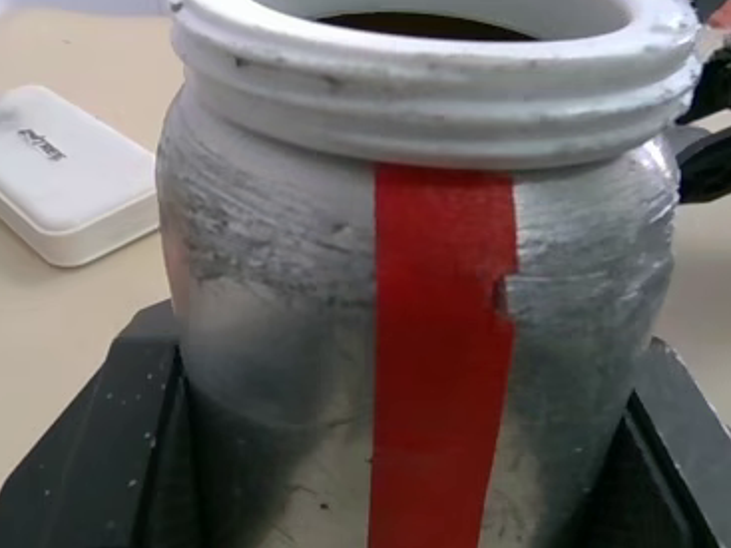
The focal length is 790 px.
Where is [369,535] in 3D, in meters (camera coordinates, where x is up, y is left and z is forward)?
(-0.022, 0.000, 0.067)

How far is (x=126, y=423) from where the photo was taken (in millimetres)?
66

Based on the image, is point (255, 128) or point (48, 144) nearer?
point (255, 128)

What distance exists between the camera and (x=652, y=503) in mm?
65

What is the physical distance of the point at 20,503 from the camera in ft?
0.198

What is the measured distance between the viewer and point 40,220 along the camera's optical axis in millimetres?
386

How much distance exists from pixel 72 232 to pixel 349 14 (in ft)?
1.095

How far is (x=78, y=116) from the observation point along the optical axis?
48.5 cm

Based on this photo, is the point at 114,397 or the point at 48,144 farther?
the point at 48,144

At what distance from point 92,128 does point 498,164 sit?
17.96 inches

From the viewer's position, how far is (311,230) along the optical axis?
2.22 inches

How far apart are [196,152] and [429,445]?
0.029 metres

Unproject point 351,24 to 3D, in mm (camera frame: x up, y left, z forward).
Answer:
(24, 1, 75)

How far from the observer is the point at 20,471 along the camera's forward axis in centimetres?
6.3

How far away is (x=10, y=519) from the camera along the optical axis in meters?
0.060

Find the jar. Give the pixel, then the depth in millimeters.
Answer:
[417,383], 59 millimeters
